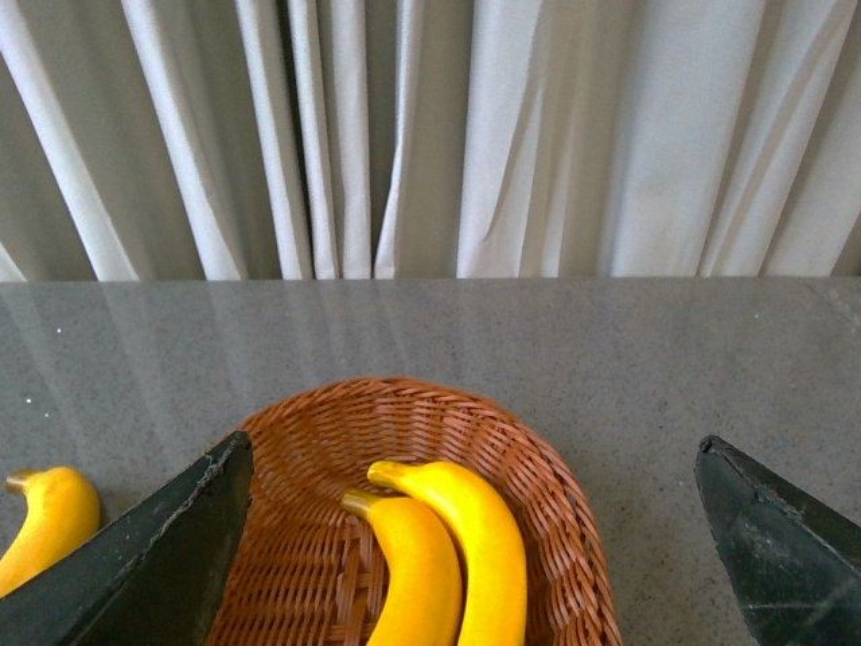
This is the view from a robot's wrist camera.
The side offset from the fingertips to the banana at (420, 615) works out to 0.5 inches to the left.
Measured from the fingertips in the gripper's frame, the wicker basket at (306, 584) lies 3.2 inches to the left, 8.6 inches down and 4.7 inches forward.
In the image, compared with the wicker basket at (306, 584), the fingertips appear higher.
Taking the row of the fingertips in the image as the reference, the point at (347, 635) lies below it.
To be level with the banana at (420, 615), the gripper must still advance 2.9 inches.
